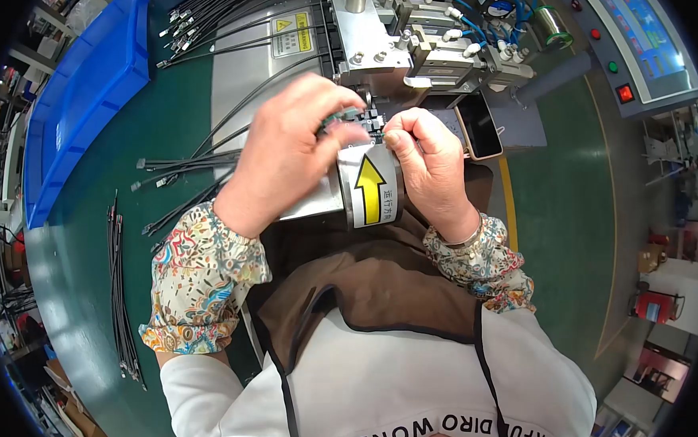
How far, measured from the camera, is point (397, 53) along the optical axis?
0.708 feet

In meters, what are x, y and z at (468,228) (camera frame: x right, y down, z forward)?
(0.121, 0.011, 0.226)

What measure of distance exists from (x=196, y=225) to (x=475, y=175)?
588mm

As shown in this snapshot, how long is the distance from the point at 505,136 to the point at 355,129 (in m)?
0.410

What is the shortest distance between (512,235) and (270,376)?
4.704 feet

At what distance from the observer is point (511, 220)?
1.171 m

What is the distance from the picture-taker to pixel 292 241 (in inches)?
21.21

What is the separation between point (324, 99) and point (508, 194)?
1360mm

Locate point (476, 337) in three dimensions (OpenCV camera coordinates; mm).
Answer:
(110, 103, 173)

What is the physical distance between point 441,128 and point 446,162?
0.029 meters

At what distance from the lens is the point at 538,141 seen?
0.420m

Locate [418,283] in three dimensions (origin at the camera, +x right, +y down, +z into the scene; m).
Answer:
(0.076, 0.071, 0.254)

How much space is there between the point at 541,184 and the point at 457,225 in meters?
1.410

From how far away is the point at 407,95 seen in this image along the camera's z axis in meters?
0.253

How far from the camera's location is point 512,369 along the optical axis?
0.138 meters

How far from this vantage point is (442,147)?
18.4 cm

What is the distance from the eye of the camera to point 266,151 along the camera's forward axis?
6.11 inches

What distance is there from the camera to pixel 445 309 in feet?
0.683
